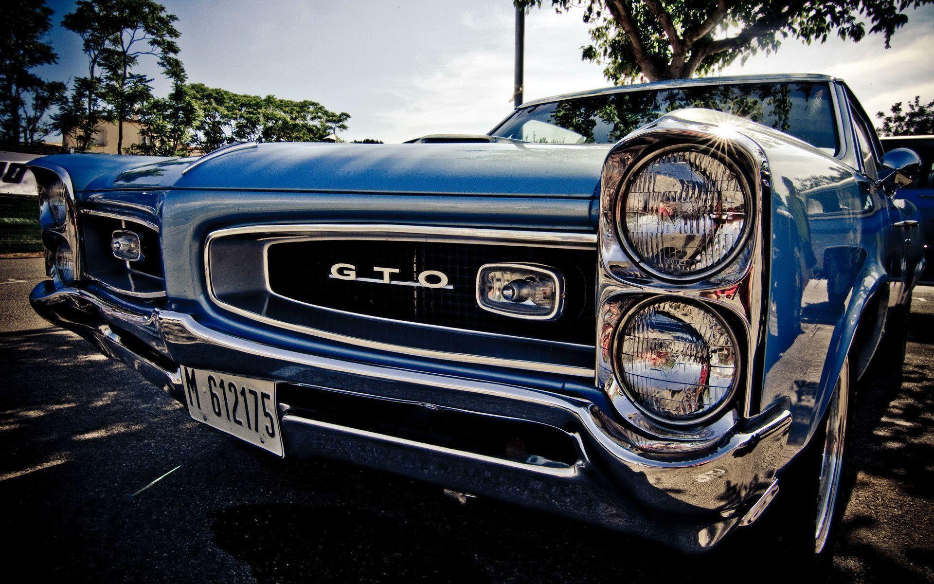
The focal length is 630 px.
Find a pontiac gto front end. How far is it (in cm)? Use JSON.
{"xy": [495, 306], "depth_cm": 134.0}
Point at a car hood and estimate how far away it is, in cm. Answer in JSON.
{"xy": [356, 171], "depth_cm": 145.5}
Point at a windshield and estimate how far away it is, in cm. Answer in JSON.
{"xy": [649, 105], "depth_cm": 242.8}
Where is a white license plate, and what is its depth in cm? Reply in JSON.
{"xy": [234, 406], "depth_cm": 153.2}
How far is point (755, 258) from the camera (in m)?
1.036
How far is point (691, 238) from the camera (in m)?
1.072
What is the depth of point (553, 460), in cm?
121.9
